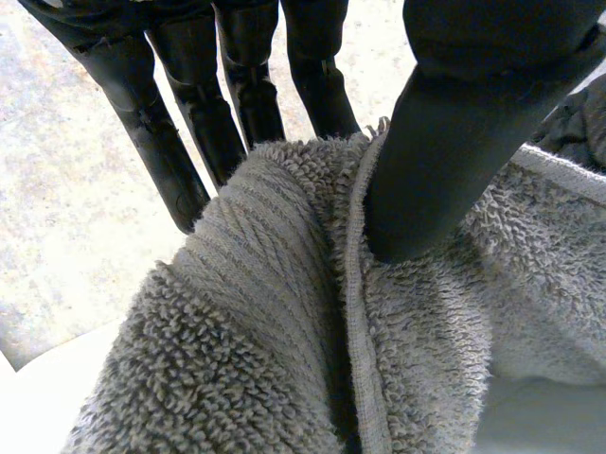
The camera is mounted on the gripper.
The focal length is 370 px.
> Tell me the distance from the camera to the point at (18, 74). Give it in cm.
Roughly 56.6 cm from the viewpoint.
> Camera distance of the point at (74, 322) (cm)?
It's 65.5 cm away.
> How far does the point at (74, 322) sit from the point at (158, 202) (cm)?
roughly 25.9 cm
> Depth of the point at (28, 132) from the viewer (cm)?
It's roughly 58.4 cm from the lens.
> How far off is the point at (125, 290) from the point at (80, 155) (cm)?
Straight line: 24.7 cm.
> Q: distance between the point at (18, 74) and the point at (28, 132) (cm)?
Straight line: 8.7 cm.
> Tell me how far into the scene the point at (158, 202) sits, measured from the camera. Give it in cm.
About 66.4 cm from the camera.
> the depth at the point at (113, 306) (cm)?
67.1 cm or so.
